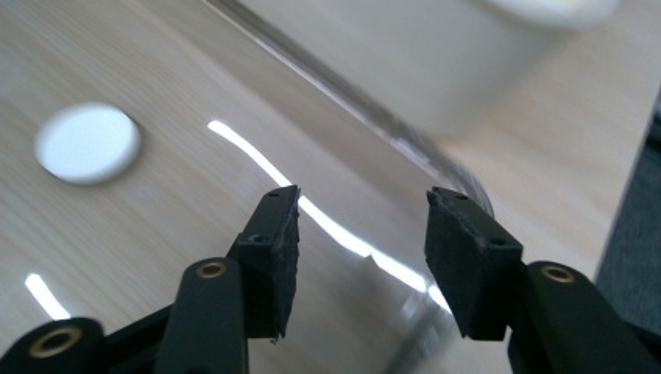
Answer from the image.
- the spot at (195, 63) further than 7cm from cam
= Yes
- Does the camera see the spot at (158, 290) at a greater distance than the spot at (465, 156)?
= No
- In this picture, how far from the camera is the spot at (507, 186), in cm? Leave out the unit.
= 15.7
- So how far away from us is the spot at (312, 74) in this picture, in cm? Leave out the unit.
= 16.6
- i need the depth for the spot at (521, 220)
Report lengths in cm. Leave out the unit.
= 14.9
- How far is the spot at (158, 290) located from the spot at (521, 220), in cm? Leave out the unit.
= 15.0
